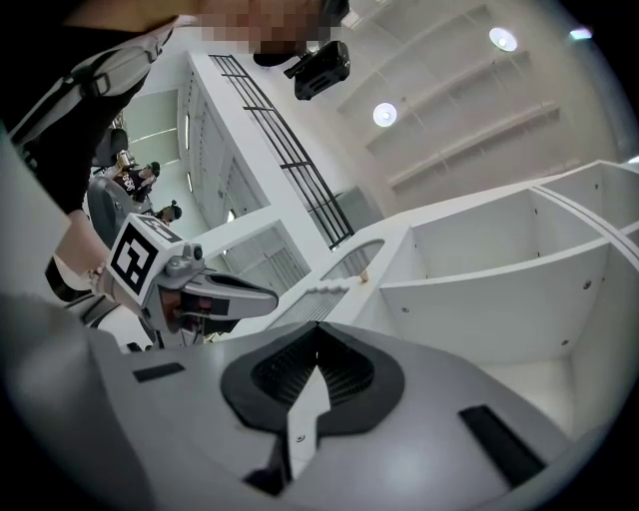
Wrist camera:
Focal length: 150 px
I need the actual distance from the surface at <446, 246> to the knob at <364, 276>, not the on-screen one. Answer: roughly 347 millimeters
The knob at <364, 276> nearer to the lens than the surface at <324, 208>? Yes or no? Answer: yes
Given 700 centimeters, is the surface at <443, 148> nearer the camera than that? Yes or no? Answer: yes
